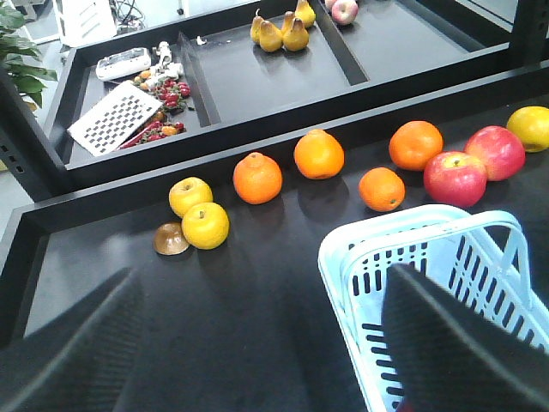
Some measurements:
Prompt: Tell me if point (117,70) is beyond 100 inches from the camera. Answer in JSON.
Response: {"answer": false}

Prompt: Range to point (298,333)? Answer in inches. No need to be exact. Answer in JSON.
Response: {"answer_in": 24}

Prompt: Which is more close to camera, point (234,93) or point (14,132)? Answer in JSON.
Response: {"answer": "point (14,132)"}

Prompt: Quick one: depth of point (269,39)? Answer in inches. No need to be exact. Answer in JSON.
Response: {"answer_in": 48}

